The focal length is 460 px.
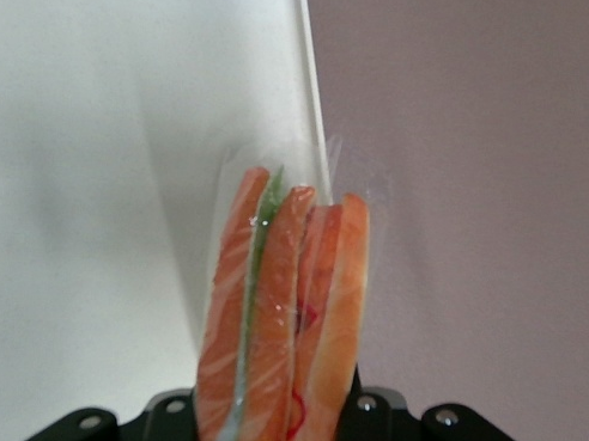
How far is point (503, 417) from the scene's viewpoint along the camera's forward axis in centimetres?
25.5

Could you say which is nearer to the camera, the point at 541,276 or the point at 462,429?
the point at 462,429

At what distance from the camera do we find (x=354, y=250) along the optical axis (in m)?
0.14

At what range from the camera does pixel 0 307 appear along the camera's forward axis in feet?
0.74

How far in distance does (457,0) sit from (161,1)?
153mm

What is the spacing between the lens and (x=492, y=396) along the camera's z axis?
0.830ft

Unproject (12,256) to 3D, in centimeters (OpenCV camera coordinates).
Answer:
(-13.4, 1.7, 22.5)

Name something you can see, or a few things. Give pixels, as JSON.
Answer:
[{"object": "clear-wrapped sandwich", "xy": [281, 325]}]

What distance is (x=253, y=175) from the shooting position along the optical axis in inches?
6.16

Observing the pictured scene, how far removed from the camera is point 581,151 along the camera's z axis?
249mm

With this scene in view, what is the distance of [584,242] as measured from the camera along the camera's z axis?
0.827 ft

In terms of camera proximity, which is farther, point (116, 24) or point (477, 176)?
point (477, 176)

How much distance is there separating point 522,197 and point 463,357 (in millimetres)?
94

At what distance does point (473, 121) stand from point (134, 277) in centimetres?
19.3

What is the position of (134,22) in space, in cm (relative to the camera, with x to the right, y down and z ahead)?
(-7.7, -9.6, 22.3)

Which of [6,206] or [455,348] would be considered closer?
[6,206]

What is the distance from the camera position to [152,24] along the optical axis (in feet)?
0.73

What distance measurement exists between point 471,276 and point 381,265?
51 mm
